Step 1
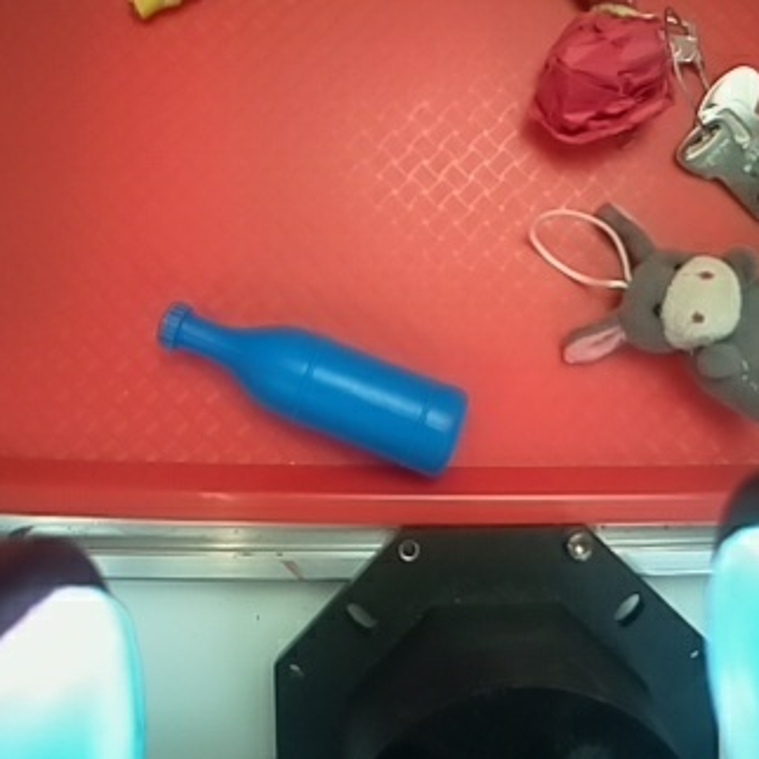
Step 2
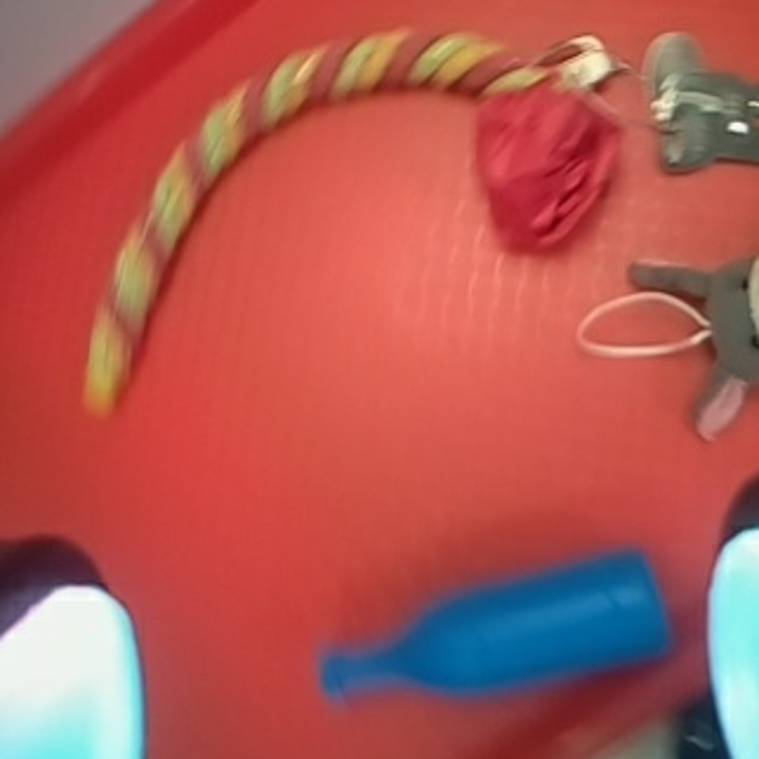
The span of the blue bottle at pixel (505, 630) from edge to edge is 3 centimeters.
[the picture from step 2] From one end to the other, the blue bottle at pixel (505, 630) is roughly 11 centimeters.
